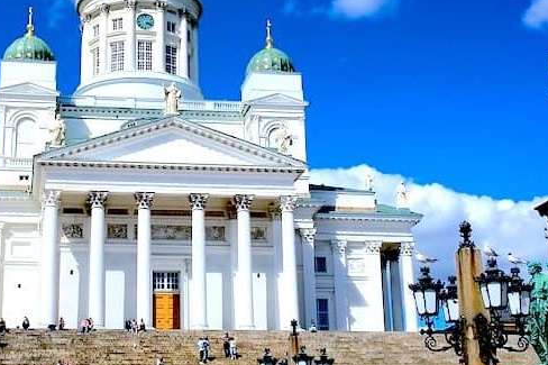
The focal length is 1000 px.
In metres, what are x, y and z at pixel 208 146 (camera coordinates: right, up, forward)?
(-3.72, 2.03, 56.43)

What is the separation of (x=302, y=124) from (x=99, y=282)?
2120cm

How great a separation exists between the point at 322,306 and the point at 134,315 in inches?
494

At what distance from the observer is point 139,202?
54.9 m

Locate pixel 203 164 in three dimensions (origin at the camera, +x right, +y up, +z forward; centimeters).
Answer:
(-391, 101, 5563)

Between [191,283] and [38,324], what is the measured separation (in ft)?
28.5

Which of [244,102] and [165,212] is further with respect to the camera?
[244,102]

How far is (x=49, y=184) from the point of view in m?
54.2

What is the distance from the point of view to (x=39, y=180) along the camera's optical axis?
55.3 metres

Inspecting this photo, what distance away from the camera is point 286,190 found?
56.7m

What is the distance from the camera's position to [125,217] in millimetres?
58129

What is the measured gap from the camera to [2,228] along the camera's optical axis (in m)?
59.0

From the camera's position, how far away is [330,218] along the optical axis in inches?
2532

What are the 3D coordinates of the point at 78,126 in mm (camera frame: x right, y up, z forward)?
(-12813, 3674, 65081)

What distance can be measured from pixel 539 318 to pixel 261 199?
138 feet

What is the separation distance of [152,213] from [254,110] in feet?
43.2

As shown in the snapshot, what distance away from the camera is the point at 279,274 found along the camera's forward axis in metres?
56.8

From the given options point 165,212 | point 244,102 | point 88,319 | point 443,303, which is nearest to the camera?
point 443,303

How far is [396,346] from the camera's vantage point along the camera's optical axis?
46.8m

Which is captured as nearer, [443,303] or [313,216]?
[443,303]

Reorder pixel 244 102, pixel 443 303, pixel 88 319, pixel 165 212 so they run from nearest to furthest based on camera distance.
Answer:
pixel 443 303 < pixel 88 319 < pixel 165 212 < pixel 244 102

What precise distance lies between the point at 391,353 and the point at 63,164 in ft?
68.3

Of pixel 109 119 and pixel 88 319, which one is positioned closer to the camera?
pixel 88 319
